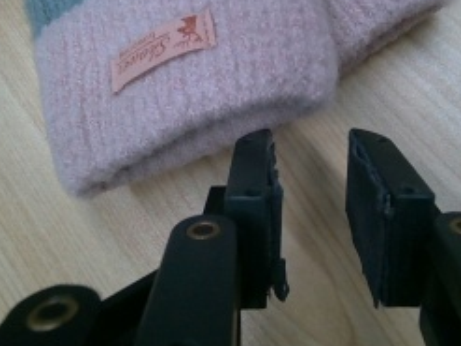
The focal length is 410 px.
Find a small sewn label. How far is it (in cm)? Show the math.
Pixel: (183, 36)
Edges: (112, 72), (211, 24)
Apparent size = √((211 - 112)² + (72 - 24)²) = 110 px
Physical size ≈ 3.0 cm
Distance from the camera = focal length × physical size / apparent size = 410 × 3.0 / 110 = 11.2 cm
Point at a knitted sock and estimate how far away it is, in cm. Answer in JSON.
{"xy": [176, 6], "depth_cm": 10.8}
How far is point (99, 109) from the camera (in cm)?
10.8
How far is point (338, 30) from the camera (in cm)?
11.3
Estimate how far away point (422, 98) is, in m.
0.123
